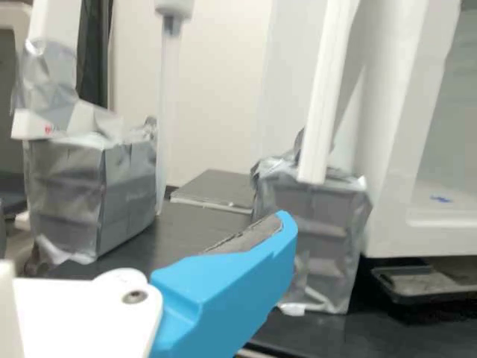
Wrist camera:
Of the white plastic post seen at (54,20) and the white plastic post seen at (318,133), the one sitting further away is the white plastic post seen at (54,20).
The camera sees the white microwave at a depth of 0.282 m.
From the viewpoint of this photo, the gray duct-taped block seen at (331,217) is 0.260 m away.
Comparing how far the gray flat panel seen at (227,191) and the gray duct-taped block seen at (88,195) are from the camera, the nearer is the gray duct-taped block.
